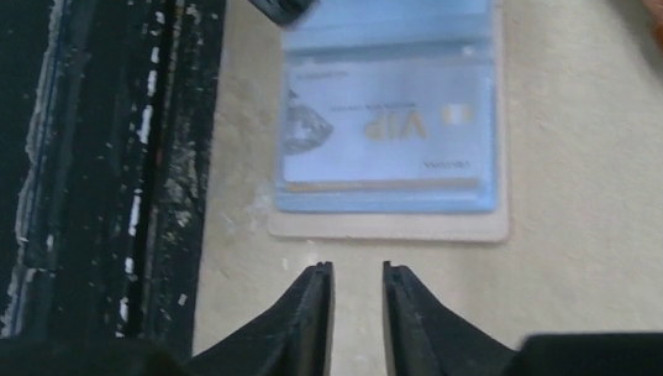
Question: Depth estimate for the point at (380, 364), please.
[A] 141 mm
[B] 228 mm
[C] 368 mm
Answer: [B]

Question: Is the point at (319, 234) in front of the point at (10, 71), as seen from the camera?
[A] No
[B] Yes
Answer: [B]

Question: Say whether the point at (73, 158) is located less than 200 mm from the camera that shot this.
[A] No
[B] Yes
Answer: [A]

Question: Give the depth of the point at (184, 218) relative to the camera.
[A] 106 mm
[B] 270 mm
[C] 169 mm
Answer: [B]

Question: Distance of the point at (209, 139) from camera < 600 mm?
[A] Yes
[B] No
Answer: [A]

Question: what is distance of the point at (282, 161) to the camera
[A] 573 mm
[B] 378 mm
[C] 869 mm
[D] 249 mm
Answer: [D]

